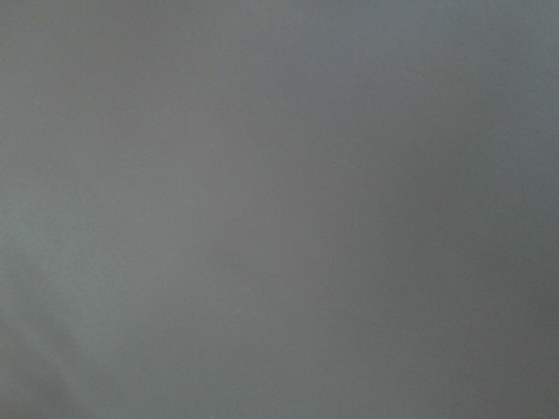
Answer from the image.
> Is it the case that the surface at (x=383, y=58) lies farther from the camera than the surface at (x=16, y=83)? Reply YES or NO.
NO.
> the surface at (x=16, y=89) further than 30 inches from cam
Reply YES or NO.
NO.
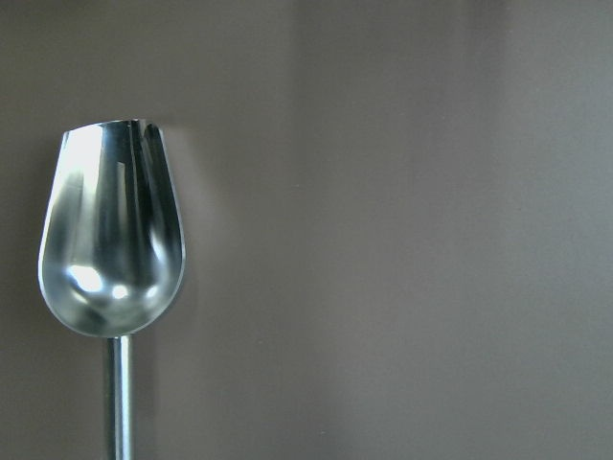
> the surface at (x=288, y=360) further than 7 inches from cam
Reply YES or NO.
YES.
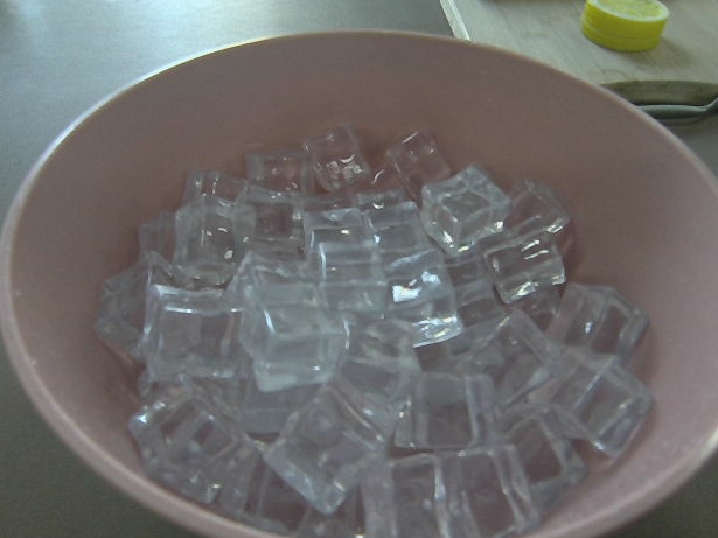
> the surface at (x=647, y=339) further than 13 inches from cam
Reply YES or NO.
NO.
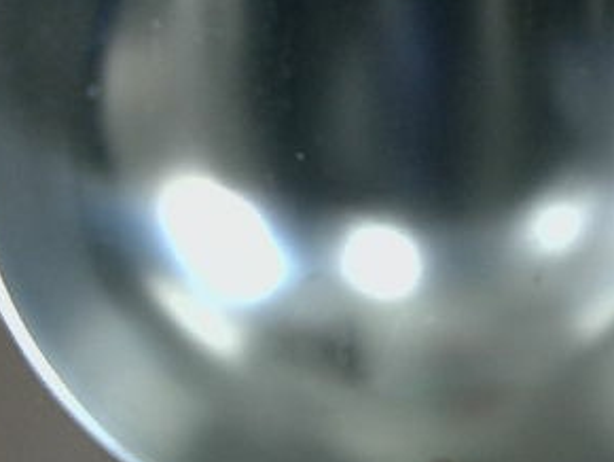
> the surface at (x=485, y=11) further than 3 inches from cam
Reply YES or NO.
YES.
